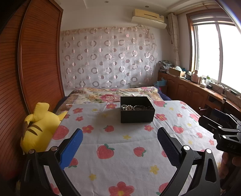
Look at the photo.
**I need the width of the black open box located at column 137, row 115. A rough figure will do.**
about 135 millimeters

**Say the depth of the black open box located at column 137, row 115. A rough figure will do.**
about 328 millimeters

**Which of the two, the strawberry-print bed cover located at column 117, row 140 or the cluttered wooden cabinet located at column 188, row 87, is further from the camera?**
the cluttered wooden cabinet

